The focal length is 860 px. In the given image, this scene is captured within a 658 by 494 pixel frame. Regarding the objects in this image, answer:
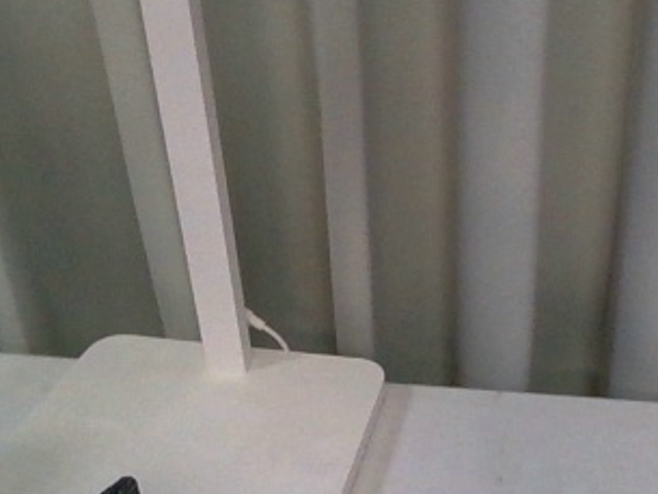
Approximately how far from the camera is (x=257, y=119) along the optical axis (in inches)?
23.33

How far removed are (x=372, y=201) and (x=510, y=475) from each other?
8.18 inches

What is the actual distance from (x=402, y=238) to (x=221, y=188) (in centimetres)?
14.7

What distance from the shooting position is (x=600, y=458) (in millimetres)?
506

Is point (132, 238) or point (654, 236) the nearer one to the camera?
point (654, 236)

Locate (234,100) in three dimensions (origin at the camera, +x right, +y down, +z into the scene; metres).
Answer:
(-0.062, -0.097, 0.591)

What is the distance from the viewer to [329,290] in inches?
25.05

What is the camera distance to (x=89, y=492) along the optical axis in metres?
0.484

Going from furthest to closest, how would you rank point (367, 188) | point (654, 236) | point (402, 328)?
point (402, 328) → point (367, 188) → point (654, 236)

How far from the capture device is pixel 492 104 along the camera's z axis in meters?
0.527

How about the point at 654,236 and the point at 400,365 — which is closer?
the point at 654,236

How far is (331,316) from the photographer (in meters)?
0.648

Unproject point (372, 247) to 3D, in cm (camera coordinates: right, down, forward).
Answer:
(3.1, 0.0, 60.7)

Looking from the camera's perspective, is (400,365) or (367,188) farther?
(400,365)

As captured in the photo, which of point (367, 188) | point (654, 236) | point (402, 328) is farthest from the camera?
point (402, 328)

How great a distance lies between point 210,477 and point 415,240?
0.217 meters

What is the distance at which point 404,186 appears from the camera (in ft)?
1.914

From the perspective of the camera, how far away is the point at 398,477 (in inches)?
19.74

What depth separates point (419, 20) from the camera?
1.754ft

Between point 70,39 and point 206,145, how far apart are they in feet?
0.558

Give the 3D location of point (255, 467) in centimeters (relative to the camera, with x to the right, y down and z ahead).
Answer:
(-4.2, 12.7, 49.4)

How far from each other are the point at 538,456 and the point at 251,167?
276 mm

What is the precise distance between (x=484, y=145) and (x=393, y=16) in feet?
0.318
